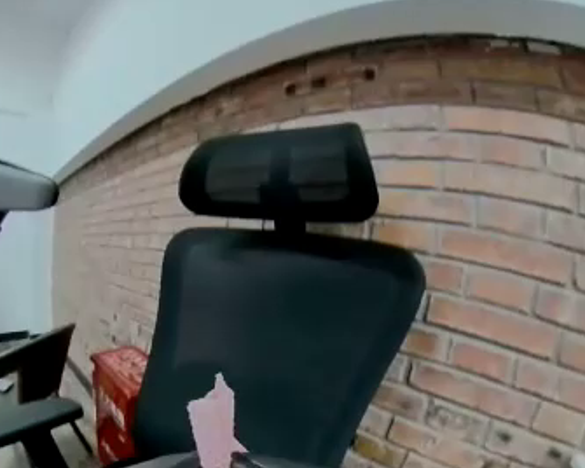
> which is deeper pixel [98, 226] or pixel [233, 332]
pixel [98, 226]
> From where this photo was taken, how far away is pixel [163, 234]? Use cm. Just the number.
98.6
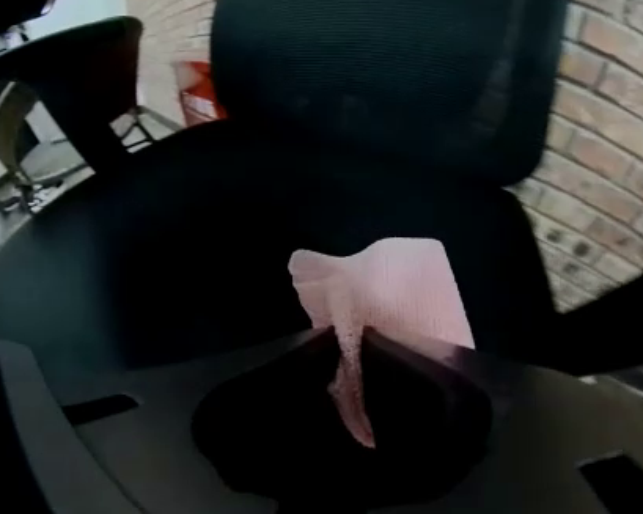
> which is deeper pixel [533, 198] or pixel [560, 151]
pixel [533, 198]
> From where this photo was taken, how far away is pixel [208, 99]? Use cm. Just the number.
48.2
